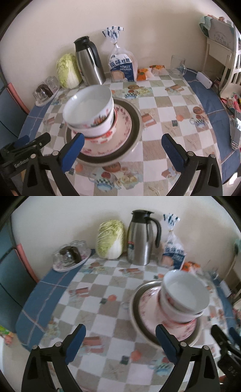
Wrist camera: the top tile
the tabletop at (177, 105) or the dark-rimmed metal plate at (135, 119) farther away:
the tabletop
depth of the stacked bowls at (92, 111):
19 cm
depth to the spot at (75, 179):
19 cm
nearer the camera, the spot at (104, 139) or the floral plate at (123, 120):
the spot at (104, 139)
